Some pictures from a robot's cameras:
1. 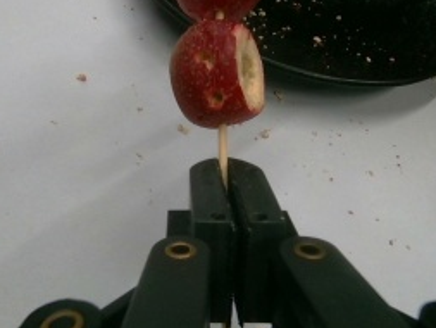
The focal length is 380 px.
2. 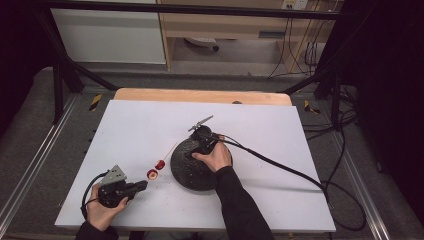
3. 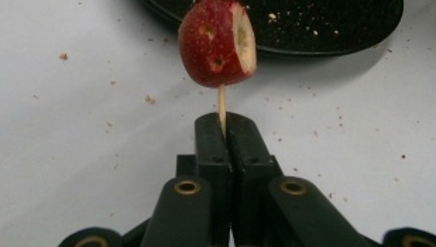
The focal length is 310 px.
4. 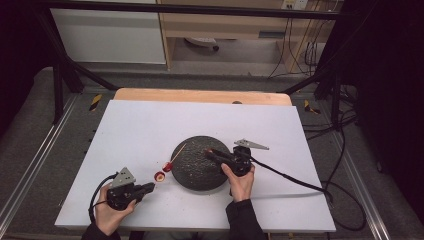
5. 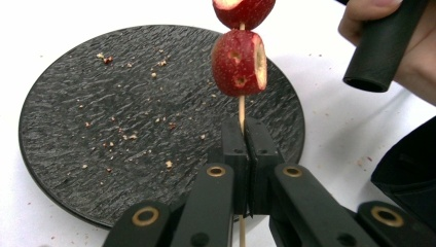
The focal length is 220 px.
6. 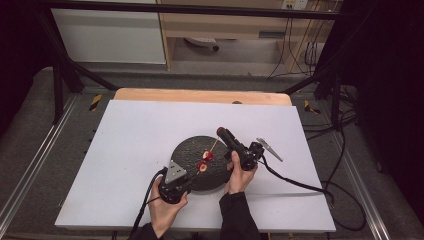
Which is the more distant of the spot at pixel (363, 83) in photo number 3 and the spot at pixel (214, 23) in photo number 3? spot at pixel (363, 83) in photo number 3
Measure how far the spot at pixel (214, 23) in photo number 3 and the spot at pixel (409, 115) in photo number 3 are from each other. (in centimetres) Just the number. 15.9
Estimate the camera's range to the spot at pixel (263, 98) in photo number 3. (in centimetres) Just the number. 17.4
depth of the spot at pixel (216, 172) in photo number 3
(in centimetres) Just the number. 7.8
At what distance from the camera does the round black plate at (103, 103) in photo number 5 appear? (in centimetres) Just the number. 17.6
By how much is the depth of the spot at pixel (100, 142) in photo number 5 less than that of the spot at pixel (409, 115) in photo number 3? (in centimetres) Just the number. 3.7
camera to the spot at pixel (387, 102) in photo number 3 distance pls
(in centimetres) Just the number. 19.3
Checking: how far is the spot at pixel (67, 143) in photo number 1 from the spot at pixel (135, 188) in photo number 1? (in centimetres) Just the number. 3.5
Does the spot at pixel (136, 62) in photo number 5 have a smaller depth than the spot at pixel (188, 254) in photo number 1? No
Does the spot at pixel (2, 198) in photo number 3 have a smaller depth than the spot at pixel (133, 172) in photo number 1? Yes
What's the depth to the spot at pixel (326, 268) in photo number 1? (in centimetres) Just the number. 6.6
